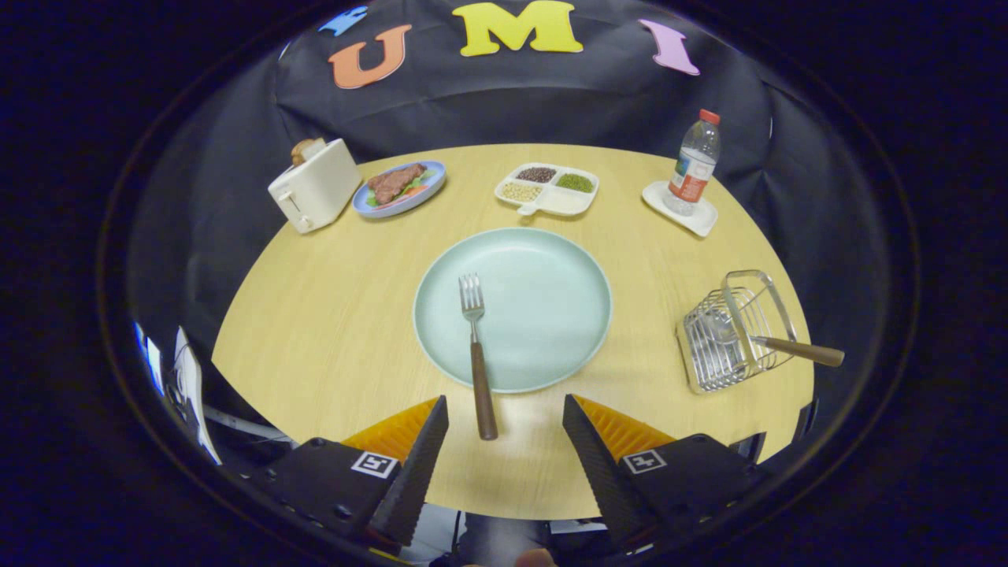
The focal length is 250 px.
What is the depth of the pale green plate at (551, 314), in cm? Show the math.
Real size ~ 19.9 cm
Edge pixels: (413, 310), (612, 310)
Apparent size = 612 - 413 = 199 px
Depth = focal length * real size / apparent size = 250 * 19.9 / 199 = 25.0 cm
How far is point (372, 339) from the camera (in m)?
0.251
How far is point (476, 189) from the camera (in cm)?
43.3
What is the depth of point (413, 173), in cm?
44.2
